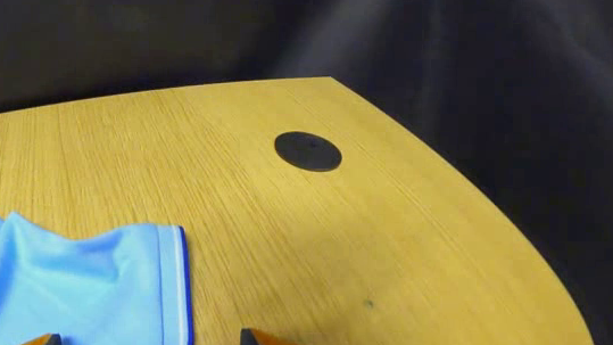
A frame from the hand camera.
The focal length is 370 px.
Estimate how far from the lens the wooden table seen at (x=331, y=256) is. Tell me briefly.
Answer: Around 20.3 cm.
I'm wondering how far the point at (x=367, y=343) is from the wooden table seen at (x=331, y=256). Tell me briefly.
Answer: Roughly 6.0 cm.
If I'm looking through this camera, how far away is the point at (x=283, y=178)? Tell me briefly.
Answer: I'd say 25.1 cm.
The point at (x=1, y=56) and the point at (x=108, y=282): which one is nearer to the camera? Tell me briefly.
Answer: That's the point at (x=108, y=282).
is the camera less than 37 cm away from the point at (x=339, y=158)
Answer: Yes
